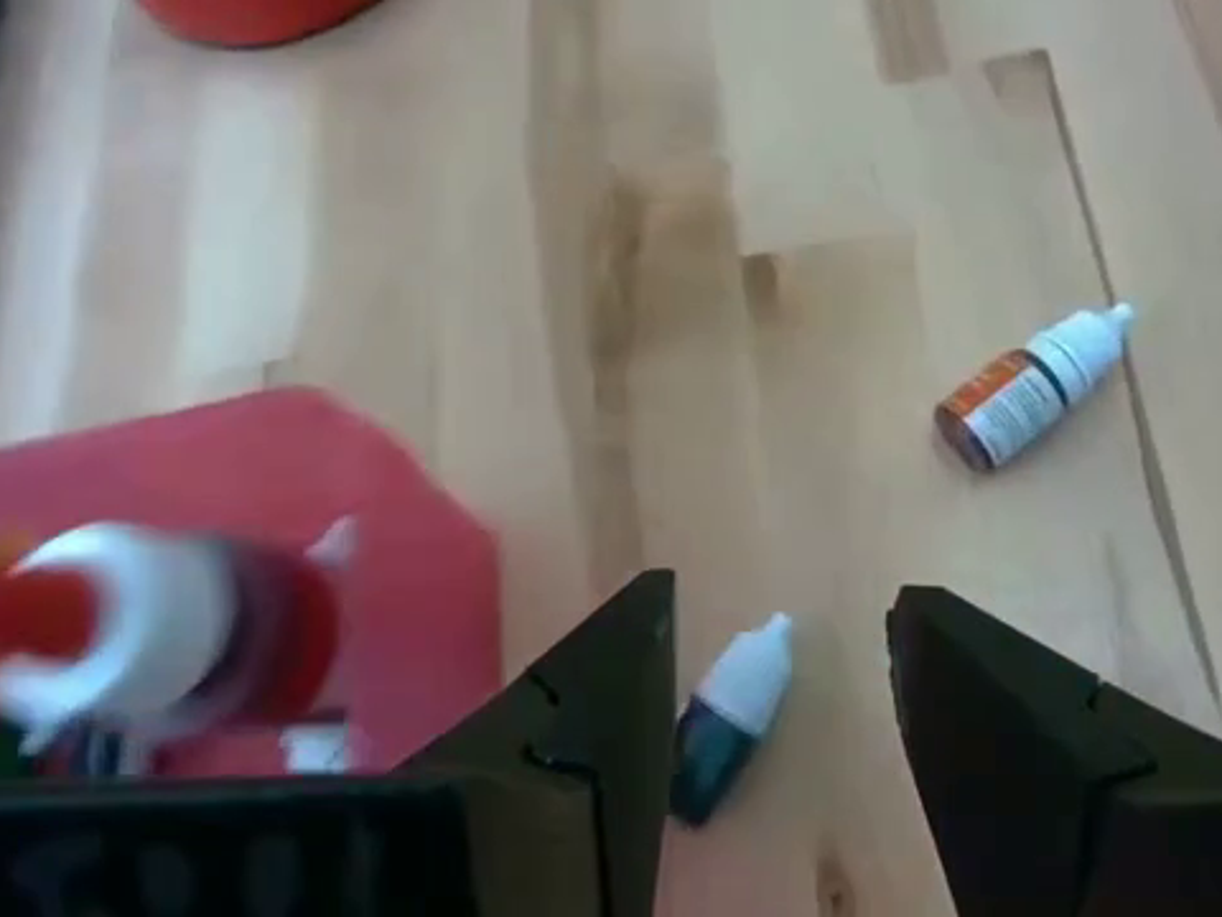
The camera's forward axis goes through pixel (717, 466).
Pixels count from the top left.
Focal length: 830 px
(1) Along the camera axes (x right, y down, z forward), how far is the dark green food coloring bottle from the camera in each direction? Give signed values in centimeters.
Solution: 0.3, 5.5, 17.8
